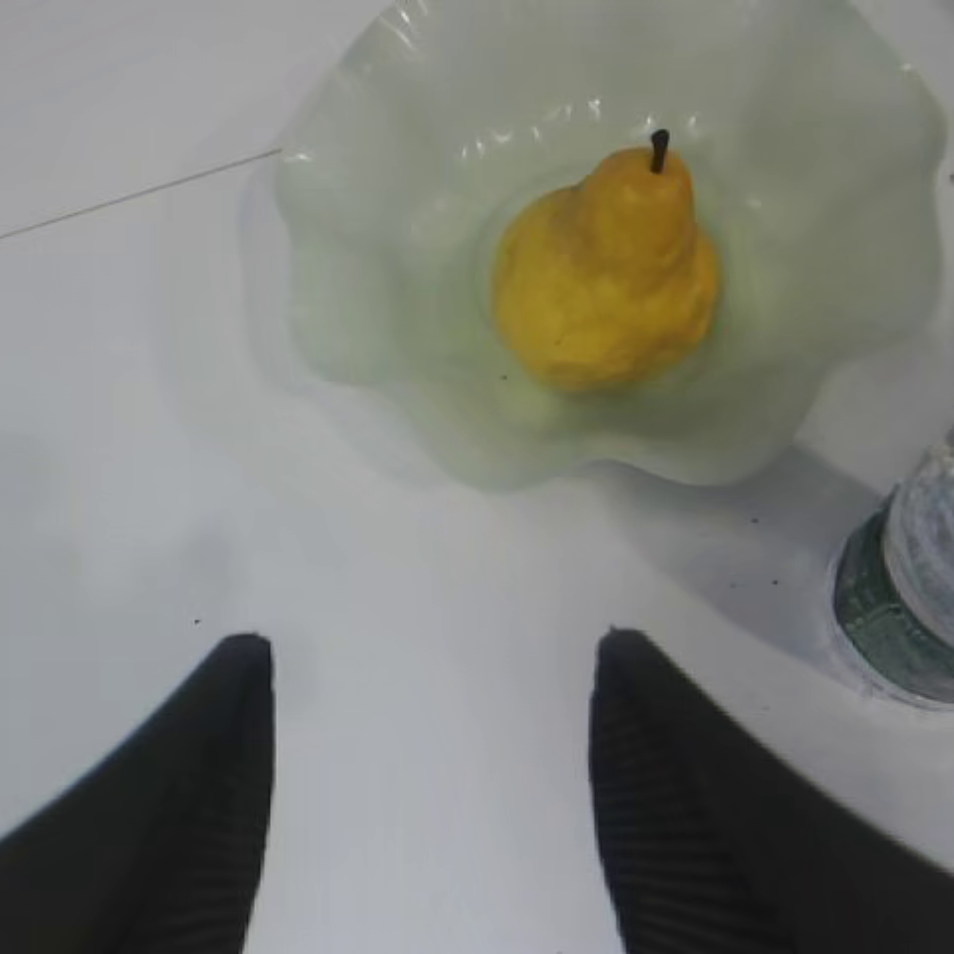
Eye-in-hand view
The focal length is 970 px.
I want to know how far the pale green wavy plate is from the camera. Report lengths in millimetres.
around 364 mm
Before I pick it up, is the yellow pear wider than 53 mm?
yes
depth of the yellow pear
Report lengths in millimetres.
around 298 mm
